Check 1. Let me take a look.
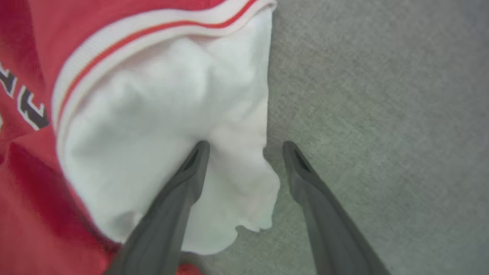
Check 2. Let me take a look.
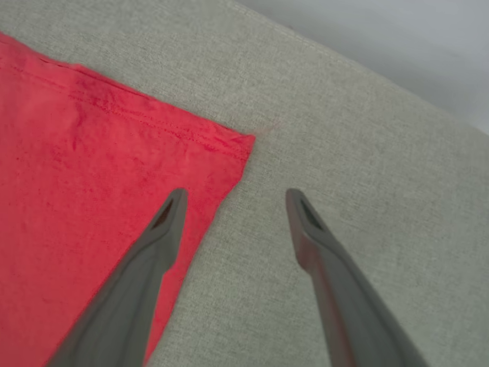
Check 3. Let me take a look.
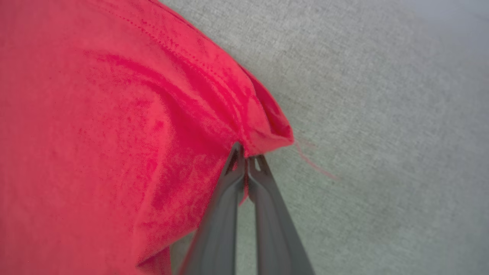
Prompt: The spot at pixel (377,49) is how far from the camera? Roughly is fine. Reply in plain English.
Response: Looking through the camera, the spot at pixel (377,49) is about 13 centimeters away.

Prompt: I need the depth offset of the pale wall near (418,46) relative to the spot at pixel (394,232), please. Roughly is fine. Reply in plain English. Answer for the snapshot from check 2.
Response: The distance from the camera to the pale wall near (418,46) minus the distance to the spot at pixel (394,232) comes out to 12 centimeters.

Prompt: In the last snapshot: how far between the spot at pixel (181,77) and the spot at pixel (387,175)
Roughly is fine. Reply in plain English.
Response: The estimated distance from the spot at pixel (387,175) to the spot at pixel (181,77) is 15 centimeters.

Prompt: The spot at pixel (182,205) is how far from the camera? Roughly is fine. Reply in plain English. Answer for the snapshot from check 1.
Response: From where the picture was taken, the spot at pixel (182,205) is about 7 centimeters away.

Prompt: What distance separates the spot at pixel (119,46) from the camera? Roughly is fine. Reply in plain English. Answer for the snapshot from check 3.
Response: The camera sees the spot at pixel (119,46) at a depth of 11 centimeters.

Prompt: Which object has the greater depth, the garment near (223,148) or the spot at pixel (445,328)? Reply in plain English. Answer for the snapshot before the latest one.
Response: Of the garment near (223,148) and the spot at pixel (445,328), the more remote from the camera is the spot at pixel (445,328).

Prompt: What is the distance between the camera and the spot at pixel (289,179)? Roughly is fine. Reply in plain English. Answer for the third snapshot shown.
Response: The spot at pixel (289,179) lies at roughly 12 centimeters from the camera.

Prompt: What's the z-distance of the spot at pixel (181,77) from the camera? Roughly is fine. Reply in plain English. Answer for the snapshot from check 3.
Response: The depth of the spot at pixel (181,77) is 12 centimeters.

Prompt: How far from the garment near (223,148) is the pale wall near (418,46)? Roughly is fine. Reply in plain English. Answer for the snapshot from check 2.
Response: Measured point to point, the pale wall near (418,46) and the garment near (223,148) are 32 centimeters apart.

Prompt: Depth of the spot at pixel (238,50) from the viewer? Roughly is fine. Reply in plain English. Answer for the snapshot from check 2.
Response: Looking through the camera, the spot at pixel (238,50) is about 19 centimeters away.

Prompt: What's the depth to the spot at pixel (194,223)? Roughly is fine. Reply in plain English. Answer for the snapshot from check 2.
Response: Seen from the camera, the spot at pixel (194,223) lies at a depth of 17 centimeters.

